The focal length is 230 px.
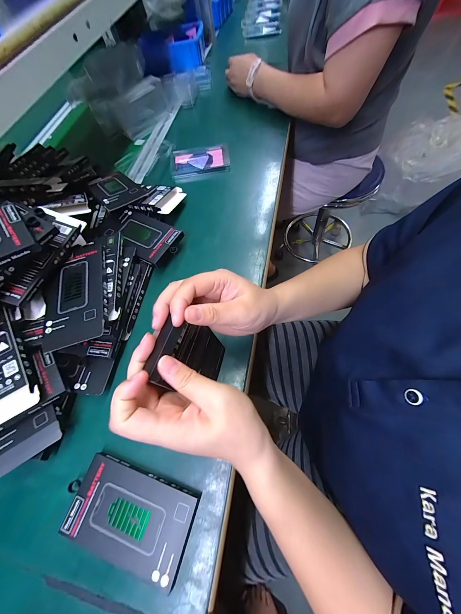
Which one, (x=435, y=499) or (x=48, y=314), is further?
(x=48, y=314)

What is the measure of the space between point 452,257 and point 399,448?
157 mm

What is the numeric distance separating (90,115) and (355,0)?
0.553m

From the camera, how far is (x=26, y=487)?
28.2 centimetres

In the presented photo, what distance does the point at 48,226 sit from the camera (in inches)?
11.78

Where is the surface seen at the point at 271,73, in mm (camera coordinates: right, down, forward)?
(89, -512, 506)

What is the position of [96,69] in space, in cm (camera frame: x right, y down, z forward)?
(-34.9, -61.8, 60.1)

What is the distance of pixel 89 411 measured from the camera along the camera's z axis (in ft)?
1.019

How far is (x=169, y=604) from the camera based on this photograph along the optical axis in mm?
225

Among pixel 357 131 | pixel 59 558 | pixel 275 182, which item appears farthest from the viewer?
pixel 357 131

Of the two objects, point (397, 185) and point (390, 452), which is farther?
point (397, 185)

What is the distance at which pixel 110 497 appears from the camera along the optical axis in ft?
0.835

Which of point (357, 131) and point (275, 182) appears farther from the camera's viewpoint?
point (357, 131)

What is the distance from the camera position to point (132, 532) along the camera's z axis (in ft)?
0.788

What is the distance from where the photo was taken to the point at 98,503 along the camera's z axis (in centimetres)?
25.4

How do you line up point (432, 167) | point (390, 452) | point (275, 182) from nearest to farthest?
point (390, 452), point (275, 182), point (432, 167)

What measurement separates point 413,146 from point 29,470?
160.8cm

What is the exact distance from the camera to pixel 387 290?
241 mm

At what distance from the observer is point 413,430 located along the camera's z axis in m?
0.177

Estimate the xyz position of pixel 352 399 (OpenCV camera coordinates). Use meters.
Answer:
(0.119, 0.090, 0.226)

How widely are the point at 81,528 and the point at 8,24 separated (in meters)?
0.863

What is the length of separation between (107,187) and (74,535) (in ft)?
1.700

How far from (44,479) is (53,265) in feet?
0.893
